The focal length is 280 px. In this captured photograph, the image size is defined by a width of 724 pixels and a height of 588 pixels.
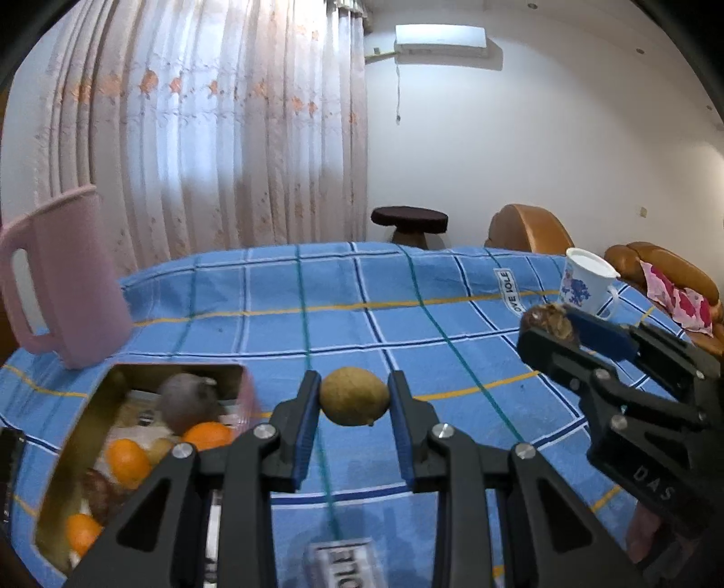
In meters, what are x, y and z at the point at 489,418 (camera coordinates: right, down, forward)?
(0.116, 0.093, 0.202)

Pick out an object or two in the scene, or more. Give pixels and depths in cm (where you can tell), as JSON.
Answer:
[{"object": "dark round stool", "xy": [410, 222], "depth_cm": 192.0}, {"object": "gold tin", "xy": [91, 410]}, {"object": "yellow-green lemon-like fruit", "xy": [354, 396], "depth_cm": 10.2}, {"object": "pink jug", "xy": [68, 281]}, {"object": "dark round fruit", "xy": [188, 400], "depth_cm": 15.8}, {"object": "brown fruit", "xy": [550, 321], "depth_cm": 11.5}]

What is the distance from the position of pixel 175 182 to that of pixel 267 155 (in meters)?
0.56

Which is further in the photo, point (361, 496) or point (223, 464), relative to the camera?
point (361, 496)

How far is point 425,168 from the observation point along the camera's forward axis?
2.21 m

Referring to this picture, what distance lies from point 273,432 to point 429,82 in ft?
9.05

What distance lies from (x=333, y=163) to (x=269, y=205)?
2.790 feet

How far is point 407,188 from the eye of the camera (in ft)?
7.65

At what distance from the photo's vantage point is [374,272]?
14.70 inches

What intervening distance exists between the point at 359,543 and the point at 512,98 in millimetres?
2845

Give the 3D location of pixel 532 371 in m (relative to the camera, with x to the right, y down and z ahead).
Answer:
(0.190, 0.066, 0.246)

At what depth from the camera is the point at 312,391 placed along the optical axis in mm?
103

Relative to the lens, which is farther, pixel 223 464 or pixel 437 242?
pixel 437 242

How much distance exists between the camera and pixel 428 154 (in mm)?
2133

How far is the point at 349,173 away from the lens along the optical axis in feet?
6.71

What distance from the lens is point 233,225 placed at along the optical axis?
46.64 inches

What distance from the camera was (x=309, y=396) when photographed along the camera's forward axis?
0.10 metres

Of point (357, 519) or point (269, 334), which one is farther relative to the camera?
point (269, 334)
